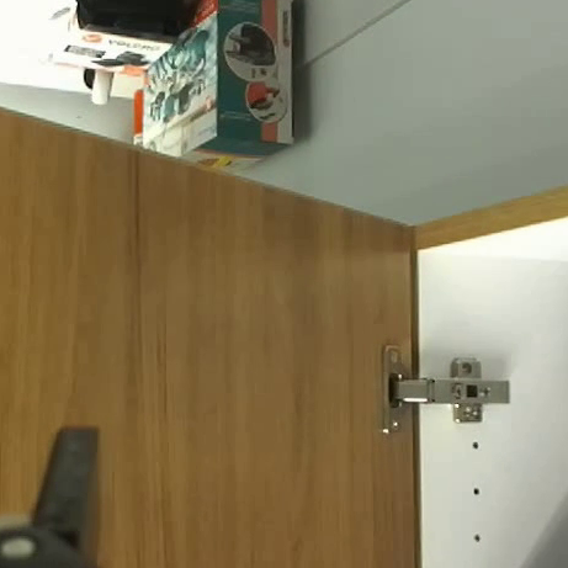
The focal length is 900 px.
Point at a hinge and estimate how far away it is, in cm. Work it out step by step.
Pixel: (460, 391)
Opposite edges: (382, 389), (509, 389)
Apparent span = 509 - 382 = 127 px
True span ≈ 7.6 cm
Depth = focal length * true span / apparent span = 900 * 7.6 / 127 = 53.9 cm
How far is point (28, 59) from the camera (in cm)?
170.1
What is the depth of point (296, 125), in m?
1.41
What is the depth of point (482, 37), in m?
1.06
